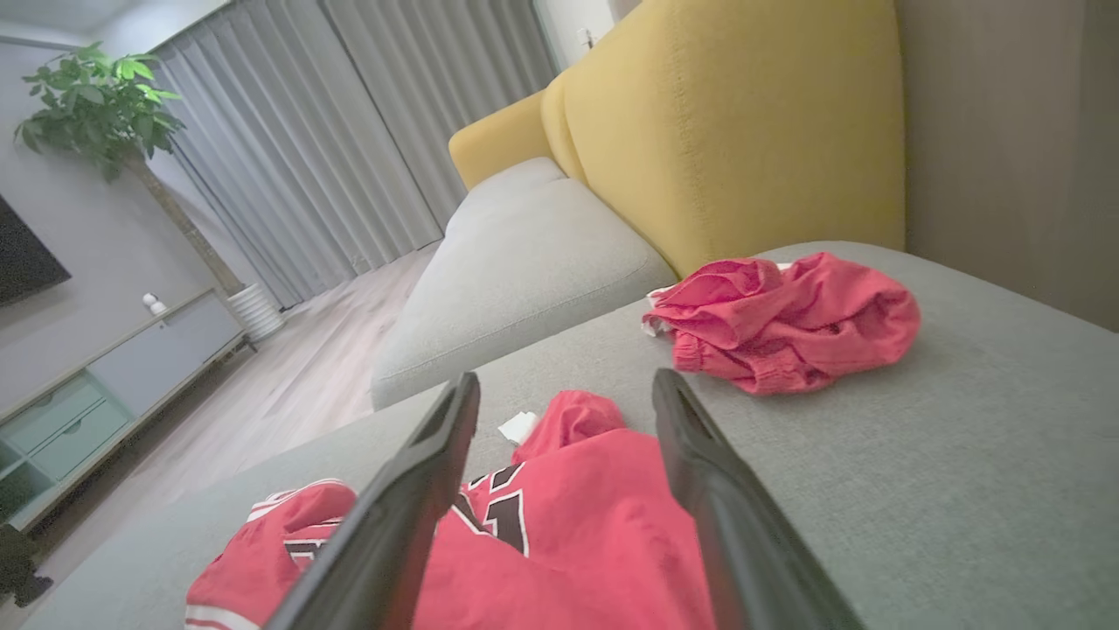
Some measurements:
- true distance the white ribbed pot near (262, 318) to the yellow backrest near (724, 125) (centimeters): 361.7
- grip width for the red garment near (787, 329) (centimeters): 8.7
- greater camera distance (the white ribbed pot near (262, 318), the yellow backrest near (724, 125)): white ribbed pot
